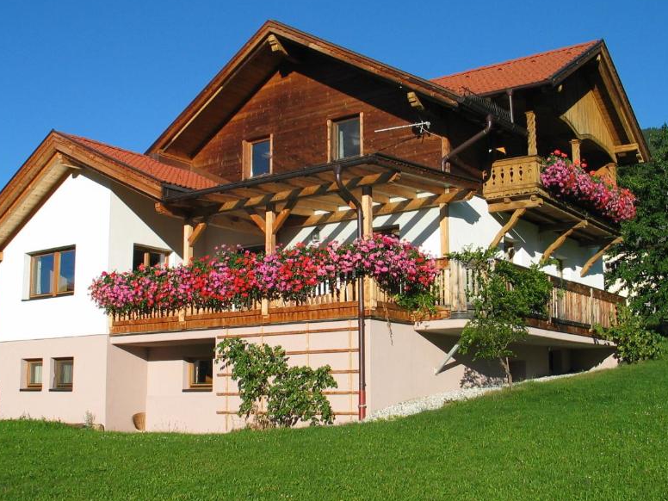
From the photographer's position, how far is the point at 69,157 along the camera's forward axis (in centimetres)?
2102

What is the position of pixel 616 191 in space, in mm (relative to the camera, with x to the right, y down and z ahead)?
(7404, -1540, 23901)

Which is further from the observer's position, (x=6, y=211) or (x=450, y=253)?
(x=6, y=211)

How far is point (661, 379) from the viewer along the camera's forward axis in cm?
1726

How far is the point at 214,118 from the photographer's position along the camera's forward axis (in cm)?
2282

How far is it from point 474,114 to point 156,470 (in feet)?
36.8

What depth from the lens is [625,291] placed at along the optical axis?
27.4 metres

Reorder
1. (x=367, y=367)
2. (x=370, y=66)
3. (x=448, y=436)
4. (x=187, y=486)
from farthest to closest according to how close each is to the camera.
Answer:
(x=370, y=66) → (x=367, y=367) → (x=448, y=436) → (x=187, y=486)

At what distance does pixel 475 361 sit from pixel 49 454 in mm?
9899

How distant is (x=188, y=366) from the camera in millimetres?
20140

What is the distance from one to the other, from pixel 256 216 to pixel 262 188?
1.20 meters

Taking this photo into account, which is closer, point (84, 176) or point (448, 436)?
point (448, 436)

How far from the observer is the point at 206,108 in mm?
22443

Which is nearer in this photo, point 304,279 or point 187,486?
point 187,486

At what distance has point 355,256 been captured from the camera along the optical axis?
16432 millimetres

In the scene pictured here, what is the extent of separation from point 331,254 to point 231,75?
716cm

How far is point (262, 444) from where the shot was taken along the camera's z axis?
1294 cm

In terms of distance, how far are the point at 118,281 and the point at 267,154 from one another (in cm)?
502

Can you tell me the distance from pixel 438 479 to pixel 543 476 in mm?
1115

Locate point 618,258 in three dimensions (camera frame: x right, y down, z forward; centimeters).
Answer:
(829, 25, 2655)

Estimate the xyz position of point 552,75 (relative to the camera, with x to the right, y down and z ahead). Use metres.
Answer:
(4.77, -3.83, 19.98)

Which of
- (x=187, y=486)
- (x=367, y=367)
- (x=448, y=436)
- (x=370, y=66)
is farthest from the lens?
(x=370, y=66)

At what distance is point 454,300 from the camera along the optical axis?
17.4 meters
